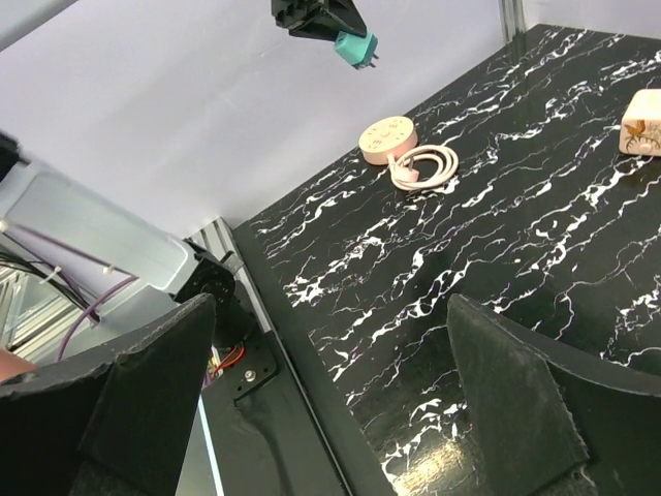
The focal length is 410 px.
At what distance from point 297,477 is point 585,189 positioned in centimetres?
47.4

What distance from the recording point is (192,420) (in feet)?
0.415

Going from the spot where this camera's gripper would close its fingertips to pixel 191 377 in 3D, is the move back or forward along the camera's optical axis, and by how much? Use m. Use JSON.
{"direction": "back", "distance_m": 0.024}

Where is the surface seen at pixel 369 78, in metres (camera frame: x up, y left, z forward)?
(0.339, -0.067, 0.783)

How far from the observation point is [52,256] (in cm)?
70.9

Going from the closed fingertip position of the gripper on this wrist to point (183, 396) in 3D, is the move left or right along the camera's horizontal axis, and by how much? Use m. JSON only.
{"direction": "left", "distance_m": 0.043}

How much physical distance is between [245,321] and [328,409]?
0.171m

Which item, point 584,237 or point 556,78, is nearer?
point 584,237

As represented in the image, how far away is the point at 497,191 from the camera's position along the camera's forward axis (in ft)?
1.823

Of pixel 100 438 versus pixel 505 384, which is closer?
pixel 100 438

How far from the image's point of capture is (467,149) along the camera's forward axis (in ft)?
2.096

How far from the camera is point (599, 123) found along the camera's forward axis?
0.560 metres

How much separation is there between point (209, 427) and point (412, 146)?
527 mm

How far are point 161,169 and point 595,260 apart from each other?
2.210 ft

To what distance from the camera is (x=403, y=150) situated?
68.1 cm

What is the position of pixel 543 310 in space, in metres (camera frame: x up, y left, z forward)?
(-0.061, -0.220, 0.422)

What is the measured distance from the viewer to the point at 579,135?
56.0cm

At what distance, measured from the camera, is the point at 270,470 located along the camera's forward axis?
0.428m

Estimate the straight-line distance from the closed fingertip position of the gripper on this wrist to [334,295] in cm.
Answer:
40.8

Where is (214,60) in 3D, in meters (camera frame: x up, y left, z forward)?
(0.315, 0.197, 0.659)

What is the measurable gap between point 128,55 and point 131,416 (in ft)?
2.210

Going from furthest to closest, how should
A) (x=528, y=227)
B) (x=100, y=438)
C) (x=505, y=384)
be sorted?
(x=528, y=227), (x=505, y=384), (x=100, y=438)

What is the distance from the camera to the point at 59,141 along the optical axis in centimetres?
62.9

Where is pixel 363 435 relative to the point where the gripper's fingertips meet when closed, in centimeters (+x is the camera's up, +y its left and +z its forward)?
(-17.0, -3.1, 26.8)

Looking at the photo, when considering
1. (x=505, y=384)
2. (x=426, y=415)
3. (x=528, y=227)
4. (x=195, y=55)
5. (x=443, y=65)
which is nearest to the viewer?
(x=505, y=384)

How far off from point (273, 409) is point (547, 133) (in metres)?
0.538
